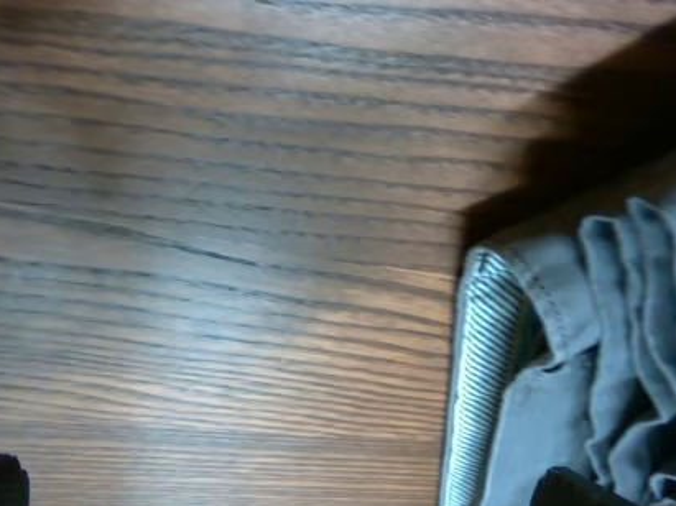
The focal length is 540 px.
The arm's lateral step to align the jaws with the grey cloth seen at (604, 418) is 0.097 meters to the right.
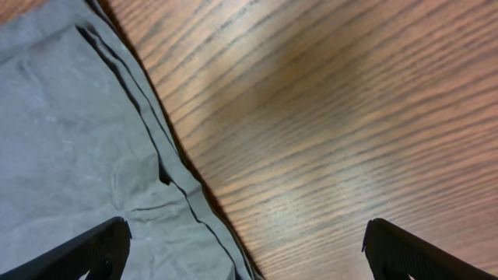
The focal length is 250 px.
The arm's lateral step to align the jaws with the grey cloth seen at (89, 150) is 0.129 meters to the left.
